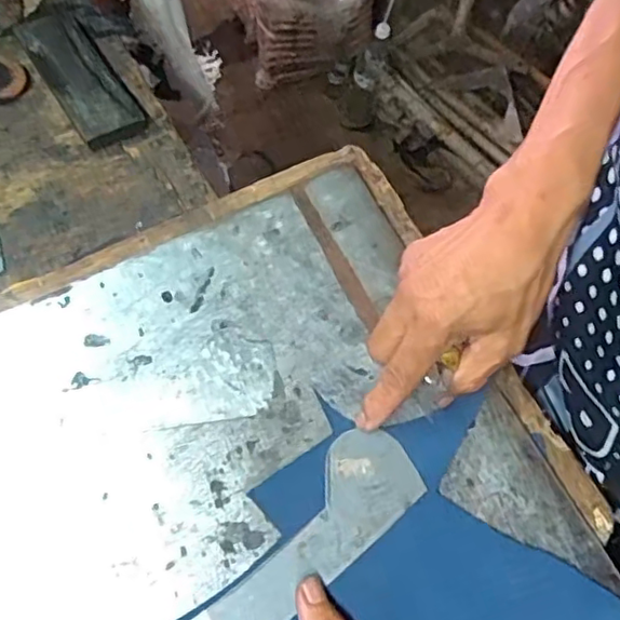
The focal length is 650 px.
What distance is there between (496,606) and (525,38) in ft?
5.214

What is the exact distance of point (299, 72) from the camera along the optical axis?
1.675 meters

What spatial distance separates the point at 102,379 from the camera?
41.7 centimetres

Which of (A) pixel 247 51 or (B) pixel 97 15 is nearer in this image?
(B) pixel 97 15

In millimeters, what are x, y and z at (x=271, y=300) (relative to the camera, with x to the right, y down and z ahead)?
(-26, -7, 438)

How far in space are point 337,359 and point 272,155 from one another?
1.288m

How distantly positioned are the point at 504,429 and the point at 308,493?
0.128 meters

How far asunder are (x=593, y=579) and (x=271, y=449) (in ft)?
0.647

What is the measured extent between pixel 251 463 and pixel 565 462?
0.195 m

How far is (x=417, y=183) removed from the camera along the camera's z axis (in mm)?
1651

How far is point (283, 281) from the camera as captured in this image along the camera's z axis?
1.458 ft

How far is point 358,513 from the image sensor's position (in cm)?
38.8

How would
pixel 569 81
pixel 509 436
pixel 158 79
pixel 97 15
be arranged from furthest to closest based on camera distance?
pixel 158 79
pixel 97 15
pixel 509 436
pixel 569 81

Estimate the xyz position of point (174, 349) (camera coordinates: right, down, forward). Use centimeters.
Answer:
(-8.8, 2.5, 42.5)

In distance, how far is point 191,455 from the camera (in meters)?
0.401

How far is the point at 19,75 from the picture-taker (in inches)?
21.21

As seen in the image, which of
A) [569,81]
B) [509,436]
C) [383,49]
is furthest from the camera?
[383,49]

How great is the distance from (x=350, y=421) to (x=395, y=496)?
51 millimetres

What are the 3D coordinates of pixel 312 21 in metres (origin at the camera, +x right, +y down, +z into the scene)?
(0.007, -0.726, 1.577)

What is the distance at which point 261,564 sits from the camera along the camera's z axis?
378 mm

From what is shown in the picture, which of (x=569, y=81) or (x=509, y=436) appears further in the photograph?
(x=509, y=436)

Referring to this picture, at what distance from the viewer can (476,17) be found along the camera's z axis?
1.711 m

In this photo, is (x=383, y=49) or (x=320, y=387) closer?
(x=320, y=387)
